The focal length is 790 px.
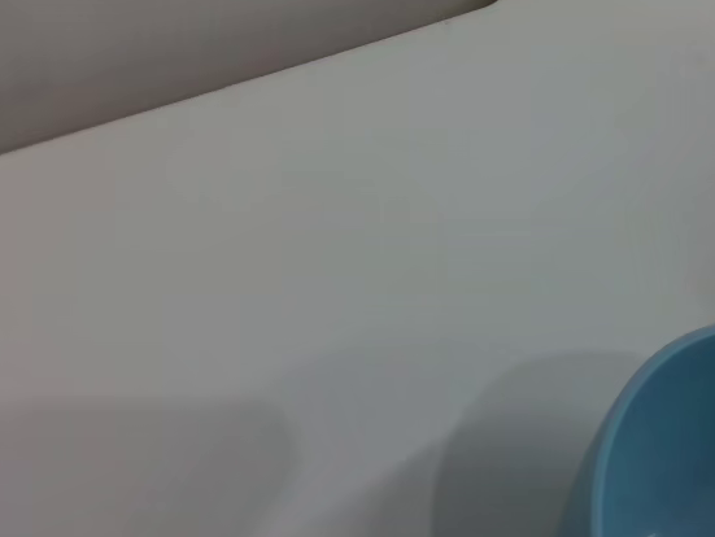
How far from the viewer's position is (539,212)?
333mm

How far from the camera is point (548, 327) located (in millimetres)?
299

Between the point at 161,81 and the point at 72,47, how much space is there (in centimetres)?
4.7

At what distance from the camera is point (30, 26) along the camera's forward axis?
0.281 meters

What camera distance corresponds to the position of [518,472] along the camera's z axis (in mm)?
262

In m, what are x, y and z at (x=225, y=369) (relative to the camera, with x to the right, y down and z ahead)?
(-0.043, 0.033, 0.259)

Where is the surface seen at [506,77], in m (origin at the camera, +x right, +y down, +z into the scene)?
(0.071, -0.091, 0.379)

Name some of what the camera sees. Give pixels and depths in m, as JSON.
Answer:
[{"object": "bowl", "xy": [688, 480], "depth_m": 0.241}]

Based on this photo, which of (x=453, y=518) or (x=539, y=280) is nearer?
(x=453, y=518)

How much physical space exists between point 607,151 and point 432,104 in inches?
3.29

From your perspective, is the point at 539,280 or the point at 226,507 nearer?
the point at 226,507

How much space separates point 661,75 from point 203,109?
234 mm

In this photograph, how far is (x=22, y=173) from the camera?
0.940ft

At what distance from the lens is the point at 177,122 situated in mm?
317

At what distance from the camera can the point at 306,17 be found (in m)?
0.363

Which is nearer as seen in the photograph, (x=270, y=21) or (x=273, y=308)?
(x=273, y=308)

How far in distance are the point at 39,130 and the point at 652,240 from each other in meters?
0.257

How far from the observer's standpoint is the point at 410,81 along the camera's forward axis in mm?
362
